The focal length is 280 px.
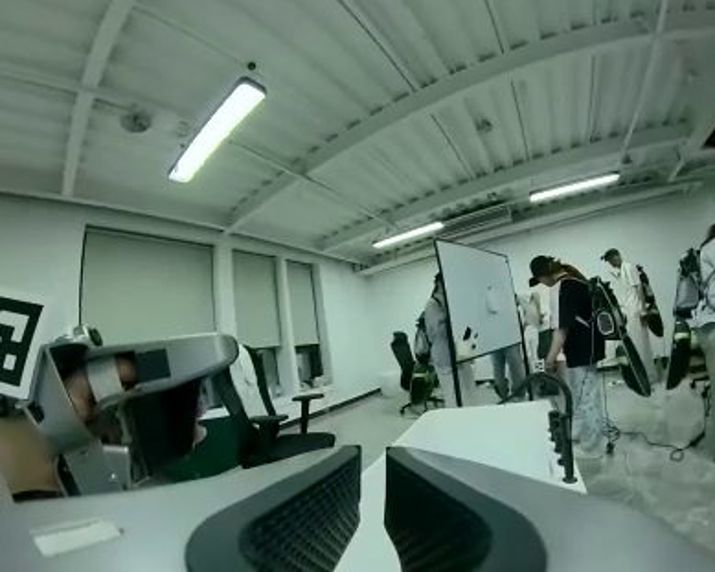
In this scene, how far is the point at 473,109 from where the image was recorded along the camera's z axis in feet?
7.024

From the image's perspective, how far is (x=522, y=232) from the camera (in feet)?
13.537

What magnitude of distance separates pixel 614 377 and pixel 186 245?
5.892m

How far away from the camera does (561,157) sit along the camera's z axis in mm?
2627

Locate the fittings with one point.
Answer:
(556, 442)

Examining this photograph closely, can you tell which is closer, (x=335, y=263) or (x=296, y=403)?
(x=296, y=403)

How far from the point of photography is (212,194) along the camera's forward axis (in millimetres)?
2952

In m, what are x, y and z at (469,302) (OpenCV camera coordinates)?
(0.821, 0.113, 1.938)

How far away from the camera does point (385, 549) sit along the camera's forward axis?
1.698 ft

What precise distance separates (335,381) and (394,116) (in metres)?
3.885

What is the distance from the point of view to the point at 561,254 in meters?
3.746

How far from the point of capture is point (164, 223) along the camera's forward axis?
118.30 inches

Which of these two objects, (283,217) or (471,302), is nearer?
(471,302)

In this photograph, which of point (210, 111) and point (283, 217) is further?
point (283, 217)

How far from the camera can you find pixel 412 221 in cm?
430.0

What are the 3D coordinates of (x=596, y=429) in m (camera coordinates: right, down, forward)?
(1.696, 0.990, 1.416)

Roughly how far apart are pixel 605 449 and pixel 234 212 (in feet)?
14.316

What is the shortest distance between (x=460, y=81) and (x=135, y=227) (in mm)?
3482
